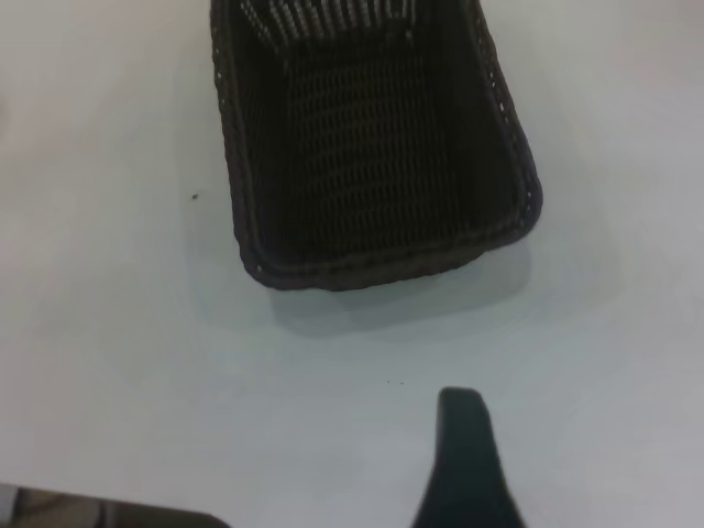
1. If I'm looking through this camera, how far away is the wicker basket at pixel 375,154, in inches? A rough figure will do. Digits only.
22
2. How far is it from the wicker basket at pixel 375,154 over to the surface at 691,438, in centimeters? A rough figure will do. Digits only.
31
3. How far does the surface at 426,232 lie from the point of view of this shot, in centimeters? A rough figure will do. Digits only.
52
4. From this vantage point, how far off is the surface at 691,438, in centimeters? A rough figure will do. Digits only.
45
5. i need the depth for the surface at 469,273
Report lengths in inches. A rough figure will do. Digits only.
20
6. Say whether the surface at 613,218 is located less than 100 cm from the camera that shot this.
yes
